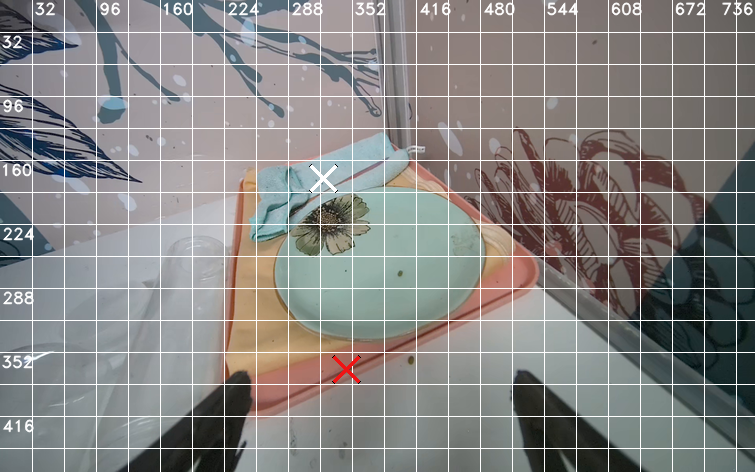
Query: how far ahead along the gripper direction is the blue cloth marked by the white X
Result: Roughly 33.5 centimetres
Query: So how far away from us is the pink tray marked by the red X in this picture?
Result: Roughly 19.5 centimetres
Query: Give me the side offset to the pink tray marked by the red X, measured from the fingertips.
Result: 2.5 centimetres left
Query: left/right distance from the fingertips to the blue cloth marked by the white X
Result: 8.8 centimetres left
